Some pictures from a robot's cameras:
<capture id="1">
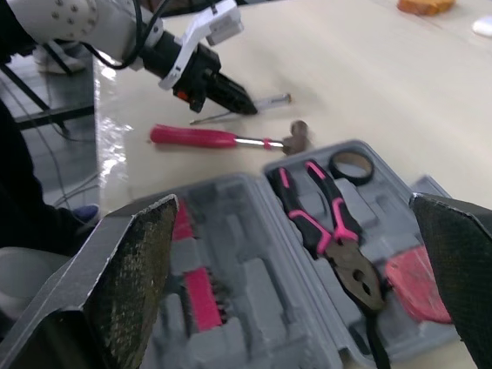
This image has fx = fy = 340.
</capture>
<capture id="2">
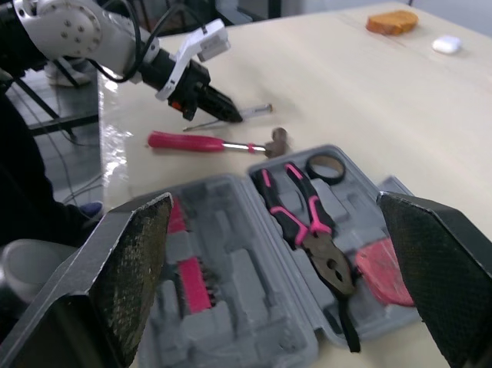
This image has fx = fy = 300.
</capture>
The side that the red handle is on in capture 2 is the left.
